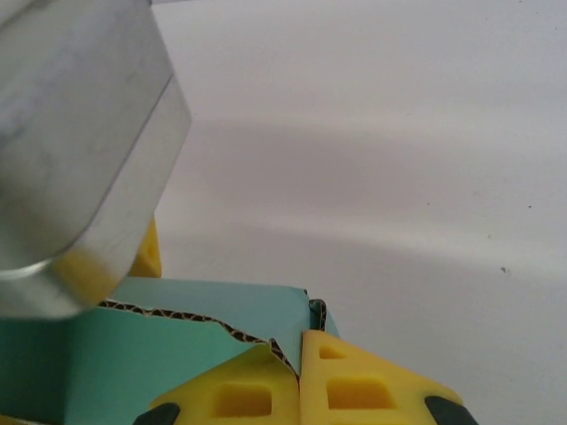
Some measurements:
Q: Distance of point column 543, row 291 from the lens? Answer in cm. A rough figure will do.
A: 19 cm.
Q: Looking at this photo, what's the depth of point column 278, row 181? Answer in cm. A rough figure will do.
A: 28 cm.
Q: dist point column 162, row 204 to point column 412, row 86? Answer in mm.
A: 215 mm.
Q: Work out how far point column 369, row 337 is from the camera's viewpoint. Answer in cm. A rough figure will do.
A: 20 cm.
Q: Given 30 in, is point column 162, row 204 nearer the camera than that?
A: Yep.
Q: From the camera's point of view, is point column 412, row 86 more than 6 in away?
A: Yep.
